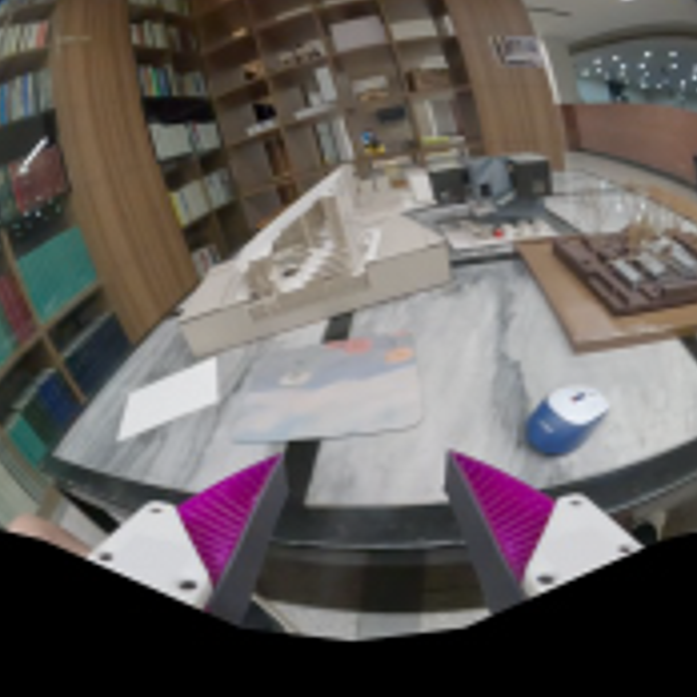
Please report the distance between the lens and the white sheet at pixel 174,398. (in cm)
Approx. 56.0 centimetres
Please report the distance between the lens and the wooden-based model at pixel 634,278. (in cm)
Approx. 43.0 centimetres
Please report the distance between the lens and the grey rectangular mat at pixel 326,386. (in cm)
Approx. 49.7 centimetres
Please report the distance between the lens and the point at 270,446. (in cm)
Approx. 42.2 centimetres
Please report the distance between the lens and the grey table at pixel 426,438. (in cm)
Approx. 37.5 centimetres
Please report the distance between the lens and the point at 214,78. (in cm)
Approx. 242.1 centimetres
